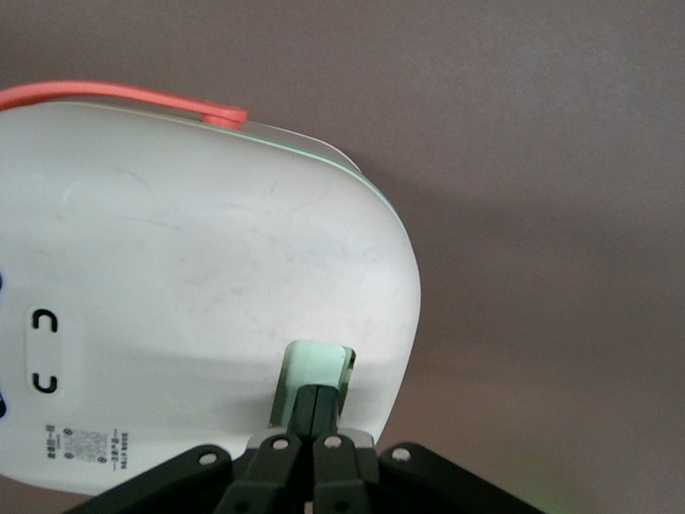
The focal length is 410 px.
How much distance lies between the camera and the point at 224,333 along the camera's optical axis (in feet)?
0.476

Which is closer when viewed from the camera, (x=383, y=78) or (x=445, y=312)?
(x=383, y=78)

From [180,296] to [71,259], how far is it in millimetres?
36

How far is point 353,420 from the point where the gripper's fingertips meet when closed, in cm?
2.0

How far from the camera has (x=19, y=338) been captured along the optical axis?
14.2 cm

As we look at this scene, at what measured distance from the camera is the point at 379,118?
294 millimetres

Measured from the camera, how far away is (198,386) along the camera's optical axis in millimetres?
151

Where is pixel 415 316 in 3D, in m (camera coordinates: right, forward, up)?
(0.027, 0.163, -0.023)

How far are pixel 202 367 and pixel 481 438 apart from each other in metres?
0.339

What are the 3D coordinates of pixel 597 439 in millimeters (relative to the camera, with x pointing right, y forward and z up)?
(250, 408, -182)

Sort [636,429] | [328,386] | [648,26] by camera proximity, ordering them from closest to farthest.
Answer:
[328,386], [648,26], [636,429]

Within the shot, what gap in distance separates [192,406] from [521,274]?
280mm

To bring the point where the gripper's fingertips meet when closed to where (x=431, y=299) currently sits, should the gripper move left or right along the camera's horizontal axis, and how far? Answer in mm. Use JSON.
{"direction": "right", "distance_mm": 80}

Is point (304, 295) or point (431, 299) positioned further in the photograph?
point (431, 299)

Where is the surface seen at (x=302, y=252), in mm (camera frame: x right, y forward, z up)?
(-15, 139, 2)

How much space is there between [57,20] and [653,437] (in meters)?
0.614

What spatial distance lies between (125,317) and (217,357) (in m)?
0.034

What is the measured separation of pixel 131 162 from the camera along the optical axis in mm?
128

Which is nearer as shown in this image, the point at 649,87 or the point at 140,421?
the point at 140,421

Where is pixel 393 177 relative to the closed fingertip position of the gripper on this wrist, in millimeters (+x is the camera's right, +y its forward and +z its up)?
(44, 154, 113)

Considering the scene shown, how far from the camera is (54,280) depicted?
0.445 feet

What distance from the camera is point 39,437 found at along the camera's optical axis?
0.513 feet

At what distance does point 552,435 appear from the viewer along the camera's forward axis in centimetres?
40.3

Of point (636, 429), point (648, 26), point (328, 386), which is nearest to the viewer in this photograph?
point (328, 386)

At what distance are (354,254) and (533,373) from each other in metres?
0.307

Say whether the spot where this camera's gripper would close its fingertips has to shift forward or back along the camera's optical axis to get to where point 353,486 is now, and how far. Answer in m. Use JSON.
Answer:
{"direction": "back", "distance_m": 0.072}

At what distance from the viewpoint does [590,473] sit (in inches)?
16.65
